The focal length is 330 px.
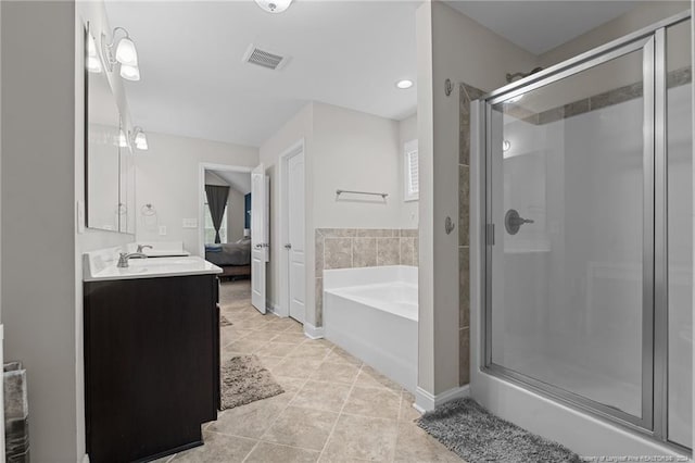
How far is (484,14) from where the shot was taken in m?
2.10

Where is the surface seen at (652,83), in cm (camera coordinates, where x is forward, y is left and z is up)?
(142, -131, 64)

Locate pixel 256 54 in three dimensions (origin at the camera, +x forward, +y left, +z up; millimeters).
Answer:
(2486, 684, 1331)

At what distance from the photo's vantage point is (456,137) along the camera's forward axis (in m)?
2.04

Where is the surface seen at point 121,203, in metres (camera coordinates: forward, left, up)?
(2.57, 1.76, 0.22)

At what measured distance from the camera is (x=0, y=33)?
1.11 meters

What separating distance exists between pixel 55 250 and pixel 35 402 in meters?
0.54

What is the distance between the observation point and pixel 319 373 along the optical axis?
8.11 feet

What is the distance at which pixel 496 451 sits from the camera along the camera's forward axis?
154cm

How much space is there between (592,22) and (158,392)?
11.0 feet

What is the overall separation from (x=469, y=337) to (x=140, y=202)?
4.22 meters

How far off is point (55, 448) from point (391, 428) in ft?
4.72

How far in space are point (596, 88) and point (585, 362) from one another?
5.00 feet

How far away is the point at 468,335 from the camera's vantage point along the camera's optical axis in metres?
2.08

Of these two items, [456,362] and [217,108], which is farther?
[217,108]

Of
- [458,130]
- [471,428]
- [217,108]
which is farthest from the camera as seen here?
[217,108]

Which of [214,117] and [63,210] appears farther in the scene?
[214,117]

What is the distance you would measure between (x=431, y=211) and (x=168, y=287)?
145cm

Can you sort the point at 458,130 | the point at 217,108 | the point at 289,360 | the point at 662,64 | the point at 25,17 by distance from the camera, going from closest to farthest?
1. the point at 25,17
2. the point at 662,64
3. the point at 458,130
4. the point at 289,360
5. the point at 217,108

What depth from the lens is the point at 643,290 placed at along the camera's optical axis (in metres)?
1.45

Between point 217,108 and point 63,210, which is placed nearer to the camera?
point 63,210

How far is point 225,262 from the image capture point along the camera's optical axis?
23.7ft

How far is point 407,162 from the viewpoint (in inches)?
148
